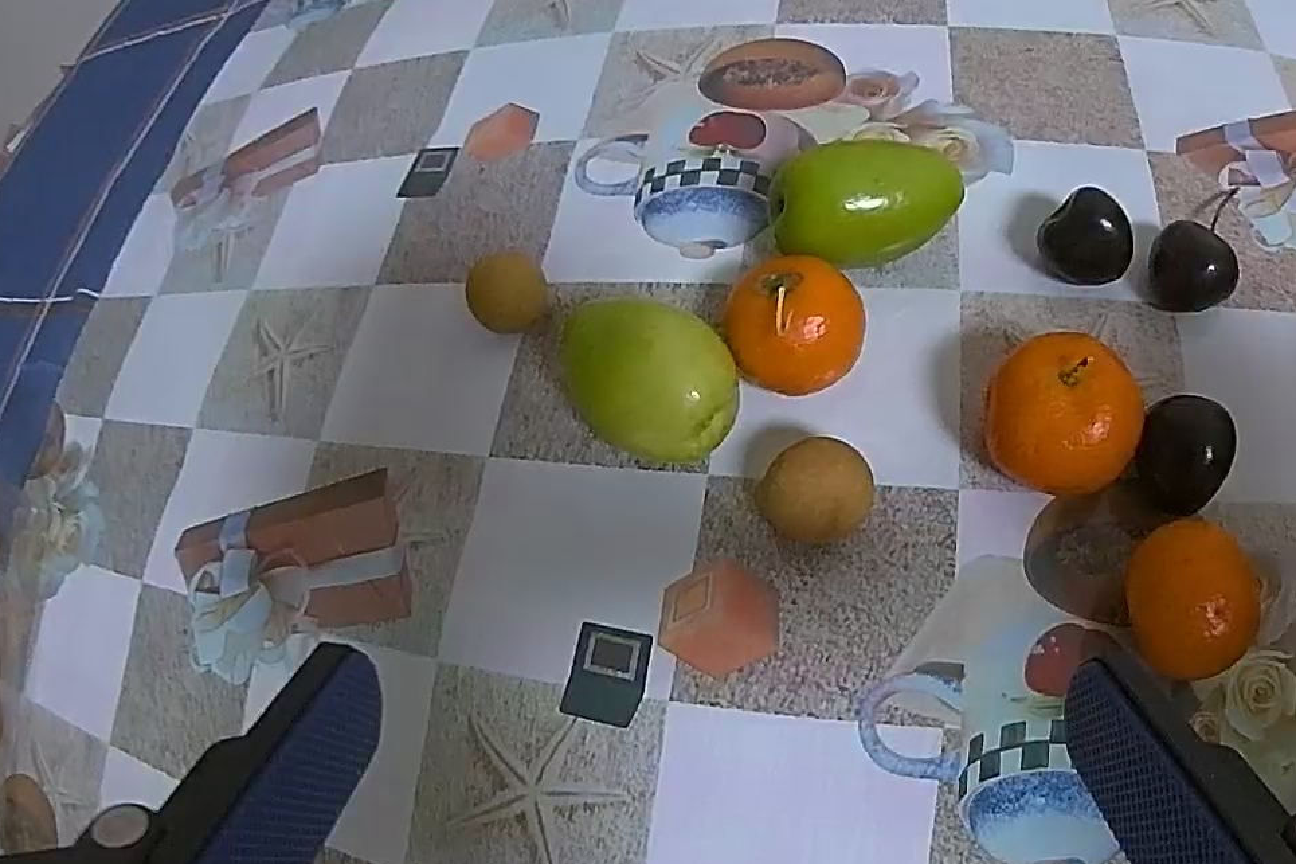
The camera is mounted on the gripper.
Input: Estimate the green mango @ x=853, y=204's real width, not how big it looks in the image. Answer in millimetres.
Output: 35mm
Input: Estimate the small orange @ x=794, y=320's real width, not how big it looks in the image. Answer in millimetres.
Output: 36mm
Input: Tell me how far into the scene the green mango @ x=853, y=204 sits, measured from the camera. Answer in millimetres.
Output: 214mm
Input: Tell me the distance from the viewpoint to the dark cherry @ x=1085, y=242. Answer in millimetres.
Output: 209mm
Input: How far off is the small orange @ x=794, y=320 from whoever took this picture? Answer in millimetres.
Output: 202mm
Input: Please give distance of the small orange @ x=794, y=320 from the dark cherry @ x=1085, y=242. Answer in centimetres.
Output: 8.6cm
